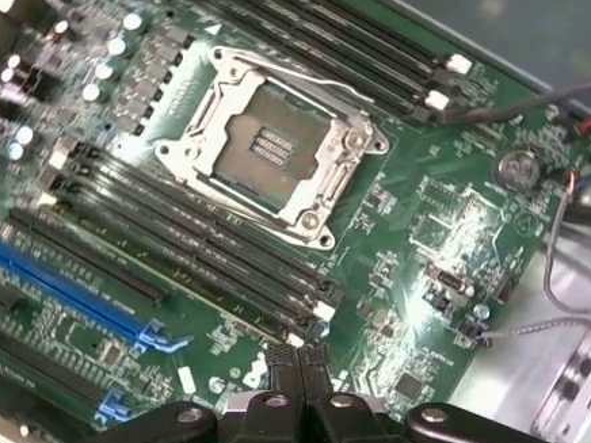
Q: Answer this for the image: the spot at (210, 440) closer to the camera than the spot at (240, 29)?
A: Yes.
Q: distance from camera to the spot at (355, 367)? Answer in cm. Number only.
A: 28
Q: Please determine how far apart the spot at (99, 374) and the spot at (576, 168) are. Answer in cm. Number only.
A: 27
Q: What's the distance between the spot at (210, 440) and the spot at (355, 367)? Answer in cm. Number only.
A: 19
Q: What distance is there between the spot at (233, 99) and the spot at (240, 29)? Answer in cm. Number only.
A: 4
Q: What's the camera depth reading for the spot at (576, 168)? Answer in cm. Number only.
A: 28
